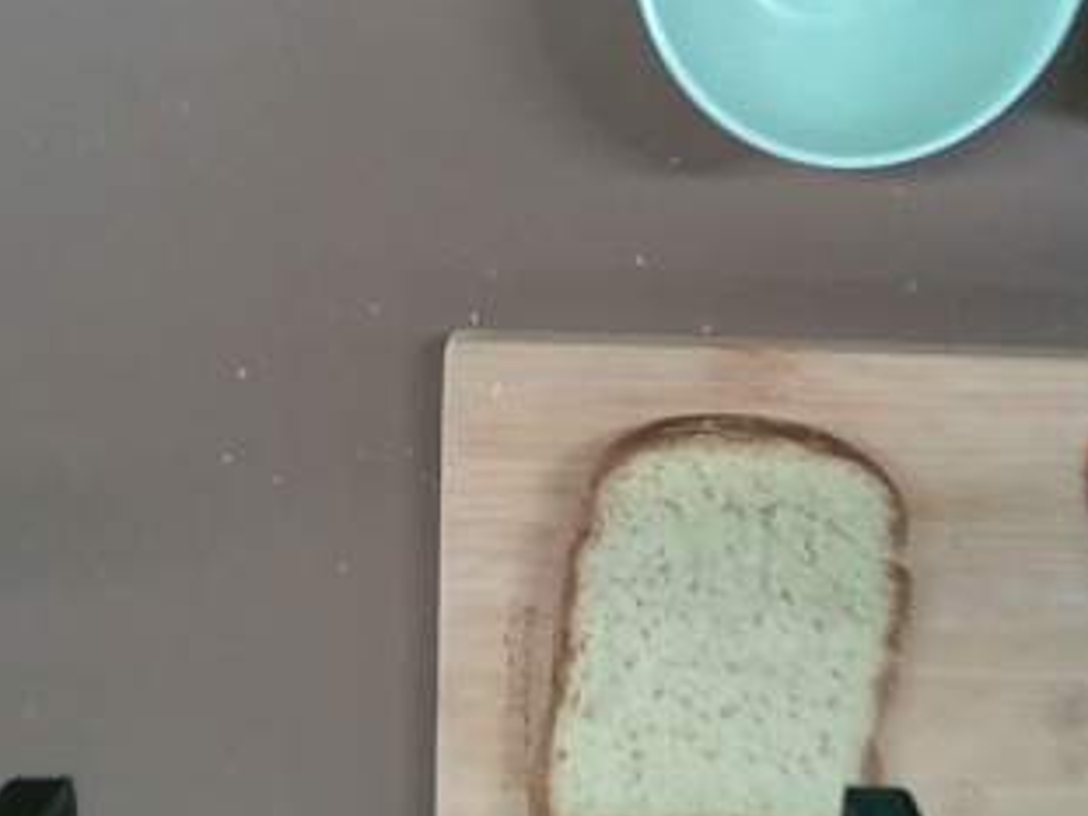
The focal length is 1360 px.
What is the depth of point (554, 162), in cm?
41.5
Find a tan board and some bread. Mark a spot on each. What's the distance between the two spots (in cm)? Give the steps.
Tan board: at (1016, 730), depth ≈ 45.1 cm
Bread: at (736, 604), depth ≈ 42.1 cm
Gap across the image ≈ 10.9 cm
Depth gap = 45.1 − 42.1 = 3.0 cm
Distance = √(gap across the image² + depth gap²) = √(10.9² + 3.0²) = 11.3 cm
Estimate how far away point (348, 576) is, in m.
0.448
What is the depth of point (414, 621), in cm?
45.3
